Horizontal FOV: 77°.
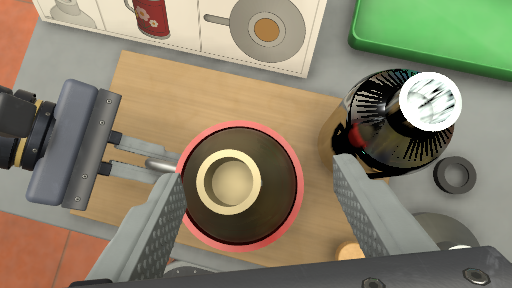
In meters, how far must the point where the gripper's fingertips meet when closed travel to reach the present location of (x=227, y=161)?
0.077

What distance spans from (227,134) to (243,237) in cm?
8.2

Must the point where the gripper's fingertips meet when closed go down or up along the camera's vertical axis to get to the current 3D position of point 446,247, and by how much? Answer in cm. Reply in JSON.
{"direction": "down", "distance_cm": 9.6}

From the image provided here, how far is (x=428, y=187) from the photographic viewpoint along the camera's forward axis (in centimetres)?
43.9

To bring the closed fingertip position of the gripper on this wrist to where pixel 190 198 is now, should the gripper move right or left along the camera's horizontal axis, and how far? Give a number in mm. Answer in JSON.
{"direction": "left", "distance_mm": 52}

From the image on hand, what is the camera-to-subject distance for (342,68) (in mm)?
470

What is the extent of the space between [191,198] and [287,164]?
0.080 m

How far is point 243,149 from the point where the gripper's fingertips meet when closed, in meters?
0.083

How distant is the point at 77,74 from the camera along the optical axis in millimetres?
489

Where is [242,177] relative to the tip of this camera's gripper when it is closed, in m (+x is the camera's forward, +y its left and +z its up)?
(0.073, 0.011, -0.006)

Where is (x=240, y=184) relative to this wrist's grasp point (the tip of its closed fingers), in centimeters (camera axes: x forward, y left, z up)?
(7.2, 1.2, -1.1)

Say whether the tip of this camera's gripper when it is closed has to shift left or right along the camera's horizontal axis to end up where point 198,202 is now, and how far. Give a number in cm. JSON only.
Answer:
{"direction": "left", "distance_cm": 4.5}

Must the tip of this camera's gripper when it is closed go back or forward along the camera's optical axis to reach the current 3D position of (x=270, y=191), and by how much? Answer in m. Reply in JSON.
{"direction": "forward", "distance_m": 0.077}

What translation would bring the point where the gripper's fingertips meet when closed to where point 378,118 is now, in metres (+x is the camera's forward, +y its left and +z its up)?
(0.090, -0.096, 0.039)

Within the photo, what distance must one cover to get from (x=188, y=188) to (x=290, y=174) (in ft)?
0.268

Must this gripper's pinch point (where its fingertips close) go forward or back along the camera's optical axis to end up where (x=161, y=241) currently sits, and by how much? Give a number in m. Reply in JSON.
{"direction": "back", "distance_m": 0.040}

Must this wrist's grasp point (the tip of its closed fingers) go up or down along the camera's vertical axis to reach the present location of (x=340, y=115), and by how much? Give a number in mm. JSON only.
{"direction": "up", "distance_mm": 44}

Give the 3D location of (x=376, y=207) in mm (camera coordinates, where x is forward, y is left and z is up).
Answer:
(112, -42, -22)

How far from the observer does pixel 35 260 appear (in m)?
1.185

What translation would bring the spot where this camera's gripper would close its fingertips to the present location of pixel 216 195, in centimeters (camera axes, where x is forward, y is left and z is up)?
(7.2, 3.0, -1.9)
